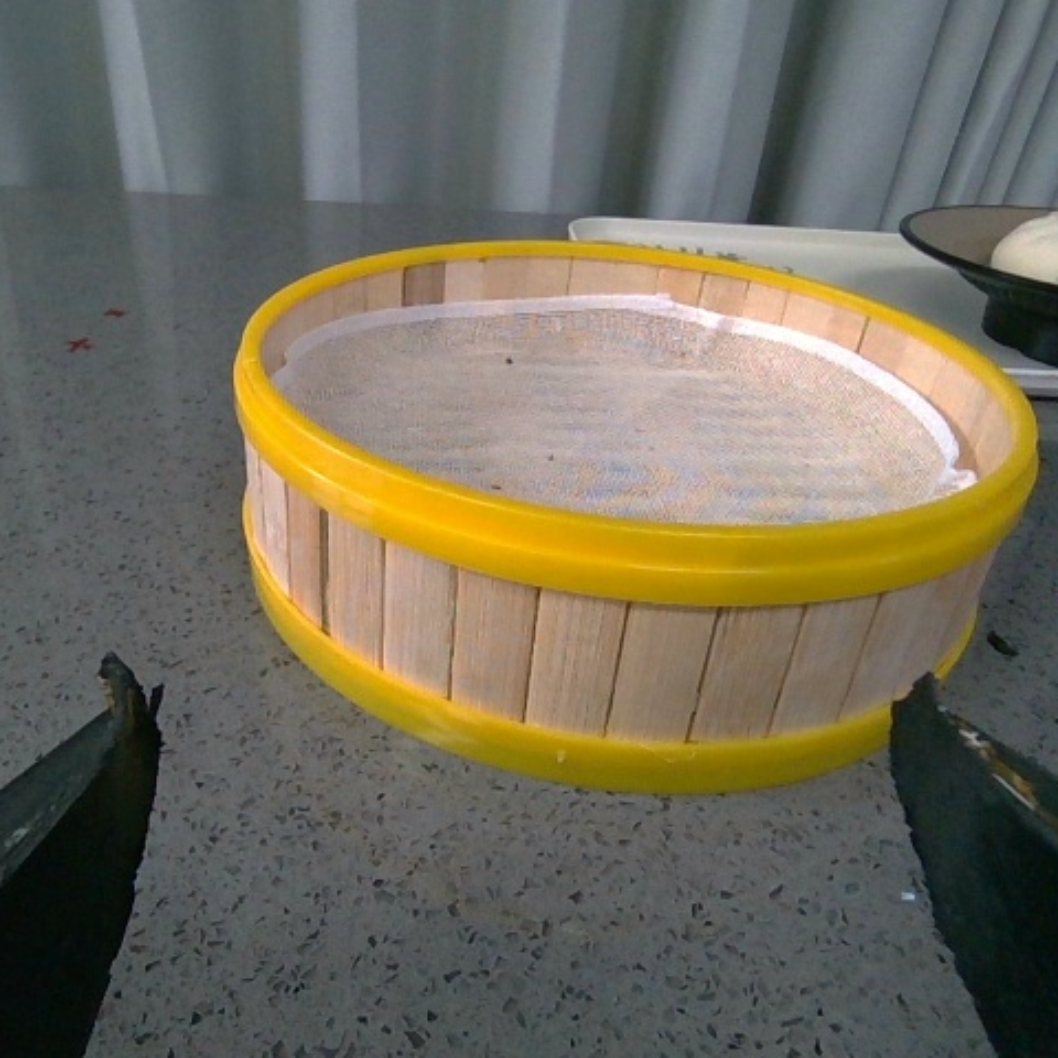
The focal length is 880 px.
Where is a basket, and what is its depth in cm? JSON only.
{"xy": [583, 649], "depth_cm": 17.9}
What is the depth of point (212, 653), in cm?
23.2
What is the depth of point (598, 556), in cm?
16.8
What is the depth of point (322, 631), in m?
0.216
